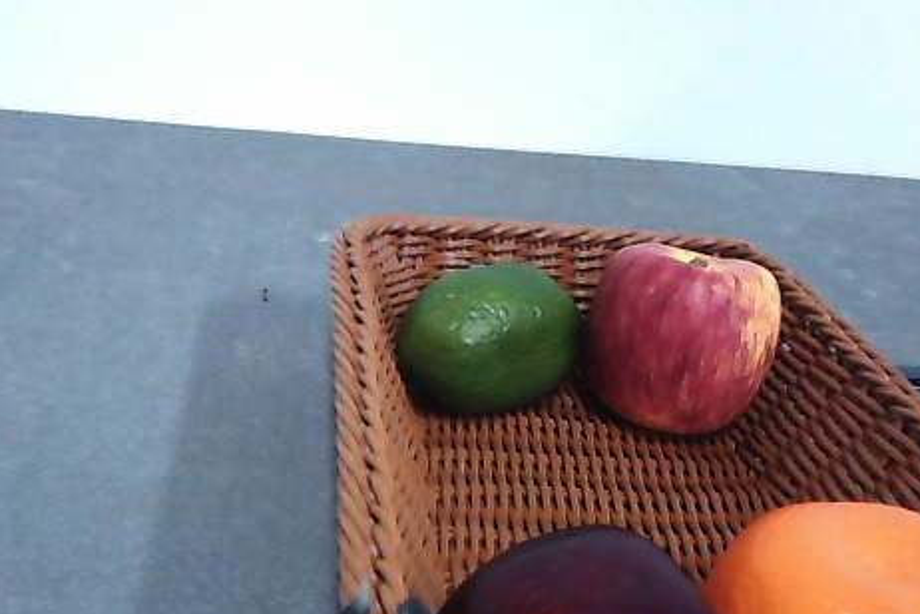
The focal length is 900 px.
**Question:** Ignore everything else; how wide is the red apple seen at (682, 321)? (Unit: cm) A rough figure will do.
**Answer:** Best guess: 7 cm.

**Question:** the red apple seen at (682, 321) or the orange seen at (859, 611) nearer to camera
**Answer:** I'd say the orange.

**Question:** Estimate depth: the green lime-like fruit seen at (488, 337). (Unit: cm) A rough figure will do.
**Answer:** 33 cm, roughly.

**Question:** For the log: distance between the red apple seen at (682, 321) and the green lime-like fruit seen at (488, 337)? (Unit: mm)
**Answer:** ~70 mm

